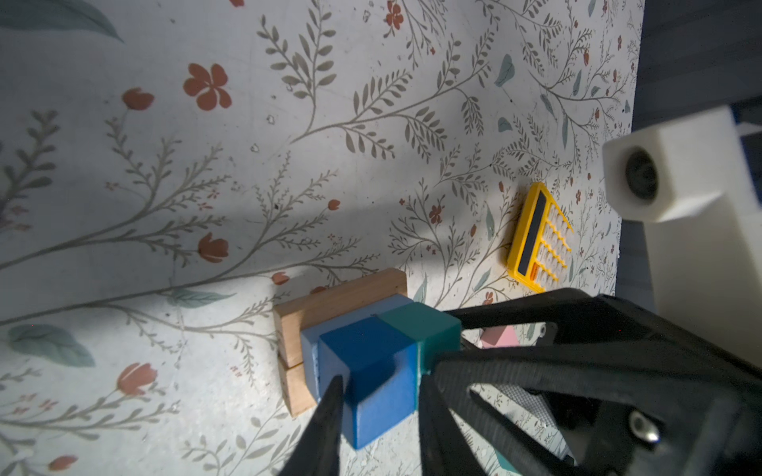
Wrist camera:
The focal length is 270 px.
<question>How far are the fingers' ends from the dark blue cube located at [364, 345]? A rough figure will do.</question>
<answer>It measures 2 cm.</answer>
